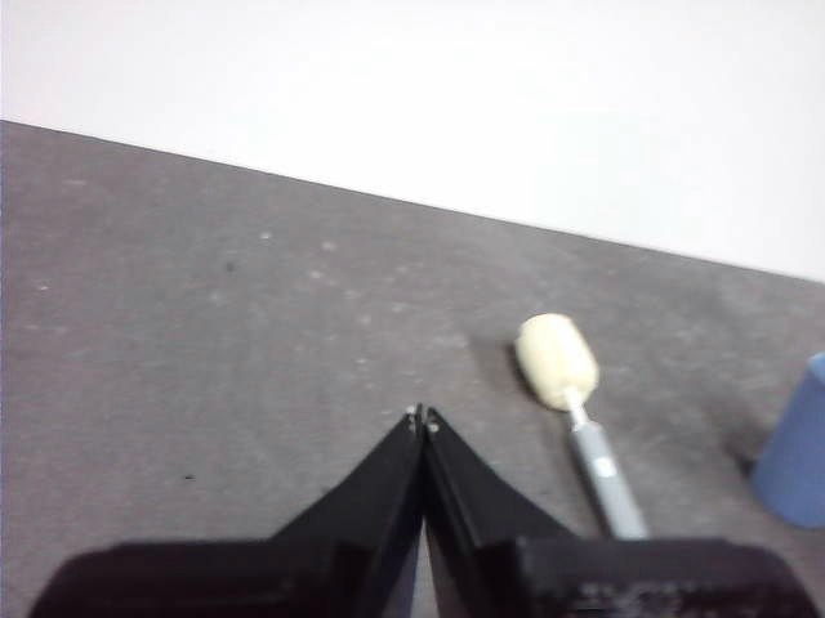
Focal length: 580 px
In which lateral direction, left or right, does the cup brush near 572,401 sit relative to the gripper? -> Right, I think.
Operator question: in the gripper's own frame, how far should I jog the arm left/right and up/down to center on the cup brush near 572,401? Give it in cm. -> Move the gripper 11.5 cm to the right and 15.0 cm down.
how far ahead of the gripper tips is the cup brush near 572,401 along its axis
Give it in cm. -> It's 28.0 cm.
